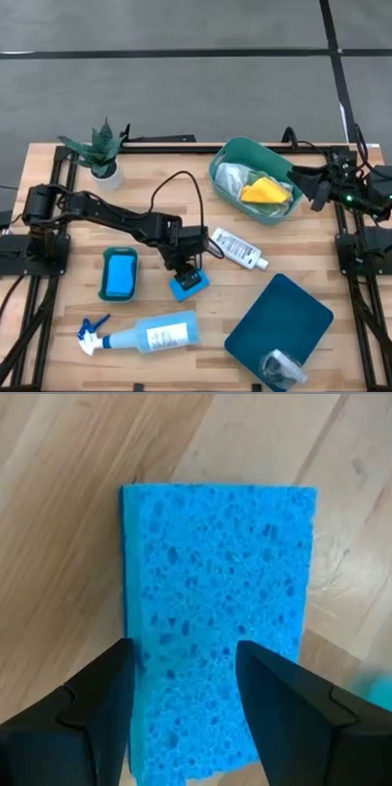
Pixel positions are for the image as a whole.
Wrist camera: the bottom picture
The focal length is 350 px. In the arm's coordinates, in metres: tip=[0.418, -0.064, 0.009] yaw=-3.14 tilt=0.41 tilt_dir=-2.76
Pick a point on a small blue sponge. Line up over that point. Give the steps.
Small blue sponge: at (221, 567)
Going straight down, the gripper lands at: (190, 654)
Error right in the picture ≈ 0.008 m
Error up in the picture ≈ 0.027 m
Picture right, in the arm's axes = (cos(yaw), sin(yaw)) = (cos(-3.14), sin(-3.14)) = (-1.000, -0.002)
Picture up, in the arm's axes = (-sin(yaw), cos(yaw)) = (0.002, -1.000)
Move = error right × picture right + error up × picture up = 0.008 × (-1.000, -0.002) + 0.027 × (0.002, -1.000) = (-0.008, -0.027) m
Goal = tip + move = (0.418, -0.064) + (-0.008, -0.027) = (0.410, -0.091) m
Length of the move = √((-0.008)² + (-0.027)²) = 0.028 m
Lined up already (within 0.02 m)? 0.028 ≥ 0.02, so no
